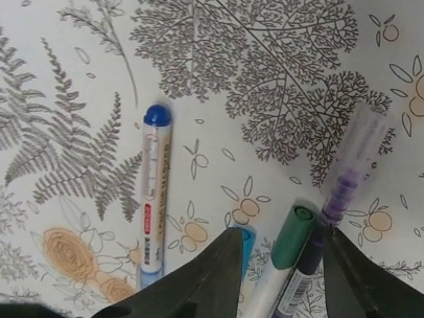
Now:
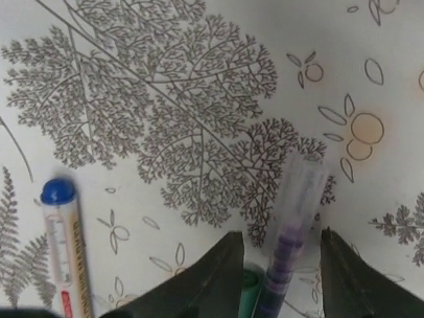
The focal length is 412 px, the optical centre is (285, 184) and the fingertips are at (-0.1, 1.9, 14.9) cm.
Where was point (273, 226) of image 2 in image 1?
[334, 169]
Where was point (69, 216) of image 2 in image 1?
[163, 138]
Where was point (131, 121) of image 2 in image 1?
[227, 62]
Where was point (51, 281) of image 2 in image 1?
[136, 197]
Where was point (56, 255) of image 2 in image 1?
[147, 170]
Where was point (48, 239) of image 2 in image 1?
[143, 155]
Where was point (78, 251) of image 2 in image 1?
[164, 171]
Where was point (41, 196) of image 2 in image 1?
[143, 118]
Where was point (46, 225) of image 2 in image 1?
[144, 142]
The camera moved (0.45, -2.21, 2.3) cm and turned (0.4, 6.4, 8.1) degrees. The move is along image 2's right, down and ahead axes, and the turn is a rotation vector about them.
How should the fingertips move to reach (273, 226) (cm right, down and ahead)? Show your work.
Match in image 1: (334, 169)
Lens distortion: small
Without the rotation = (334, 169) rotated by (-0.4, -6.4, -8.1) degrees = (286, 168)
Shift in y = 168 − 226 = -58 px
Pixels from centre = 168 − 184 = -16 px
Depth = (focal length × move down − pixels from centre × move ahead) / shift = (412 × (-2.21) − (-16) × 2.3) / (-58) = (-910.52 − (-36.8)) / (-58) = -873.72 / (-58) = 15.1 cm
Right of the camera = (x − centre x) × depth / focal length = (273 − 285) × 15.1 / 412 = -0.4 cm
Down from the camera = (y − centre y) × depth / focal length = (226 − 184) × 15.1 / 412 = 1.5 cm
Offset = (right, down, depth) − fingertips = (-0.4, 1.5, 15.1) − (-0.1, 1.9, 14.9) = (-0.3, -0.4, 0.2) cm
Between the fingers? yes
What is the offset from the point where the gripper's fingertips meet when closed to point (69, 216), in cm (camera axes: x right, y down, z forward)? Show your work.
Match in image 1: (163, 138)
Lens distortion: small
Without the rotation = (163, 138) rotated by (-0.4, -6.4, -8.1) degrees = (106, 161)
Shift in y = 161 − 216 = -55 px
Pixels from centre = 161 − 184 = -23 px
Depth = (focal length × move down − pixels from centre × move ahead) / shift = (412 × (-2.21) − (-23) × 2.3) / (-55) = (-910.52 − (-52.9)) / (-55) = -857.62 / (-55) = 15.6 cm
Right of the camera = (x − centre x) × depth / focal length = (69 − 285) × 15.6 / 412 = -8.2 cm
Down from the camera = (y − centre y) × depth / focal length = (216 − 184) × 15.6 / 412 = 1.2 cm
Offset = (right, down, depth) − fingertips = (-8.2, 1.2, 15.6) − (-0.1, 1.9, 14.9) = (-8.1, -0.7, 0.7) cm
Between the fingers? no
